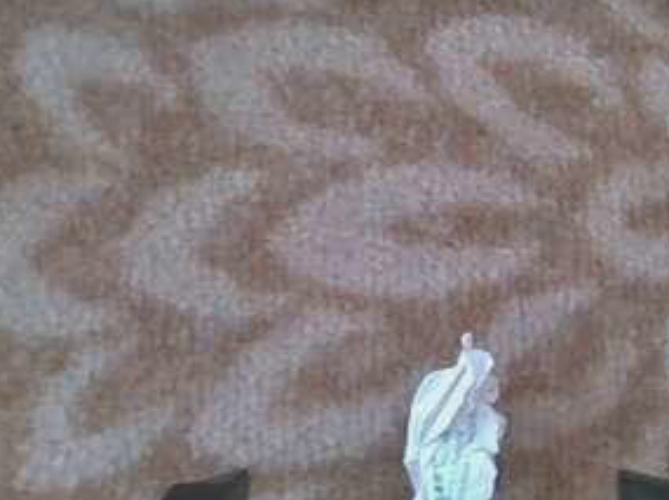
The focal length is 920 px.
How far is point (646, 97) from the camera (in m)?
0.256
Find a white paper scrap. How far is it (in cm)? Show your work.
Pixel: (449, 454)
Edge pixels: (405, 449), (497, 464)
Apparent span = sqrt((497 - 405)^2 + (464 - 449)^2) = 93 px
Physical span: about 2.4 cm
Depth = focal length * physical span / apparent span = 920 * 2.4 / 93 = 23.7 cm
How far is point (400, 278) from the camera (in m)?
0.248
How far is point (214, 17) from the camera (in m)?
0.255
